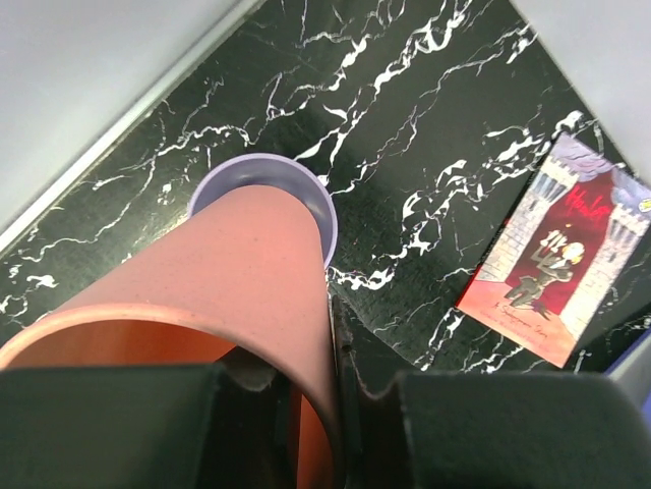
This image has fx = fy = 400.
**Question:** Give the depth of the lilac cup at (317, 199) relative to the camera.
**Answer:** 0.234 metres

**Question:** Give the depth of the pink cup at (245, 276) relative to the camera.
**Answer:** 0.096 metres

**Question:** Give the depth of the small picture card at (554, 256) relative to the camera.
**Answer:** 0.388 metres

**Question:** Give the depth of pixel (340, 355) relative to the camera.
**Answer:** 0.092 metres

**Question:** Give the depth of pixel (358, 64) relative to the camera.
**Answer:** 0.347 metres

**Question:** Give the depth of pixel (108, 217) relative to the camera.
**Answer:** 0.338 metres

